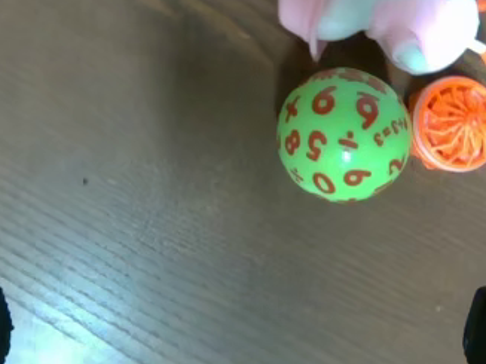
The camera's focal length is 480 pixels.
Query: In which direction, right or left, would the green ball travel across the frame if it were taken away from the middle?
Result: right
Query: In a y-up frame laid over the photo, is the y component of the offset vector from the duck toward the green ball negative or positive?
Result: negative
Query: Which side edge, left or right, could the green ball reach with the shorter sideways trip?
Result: right
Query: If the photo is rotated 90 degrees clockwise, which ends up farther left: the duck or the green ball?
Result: the green ball
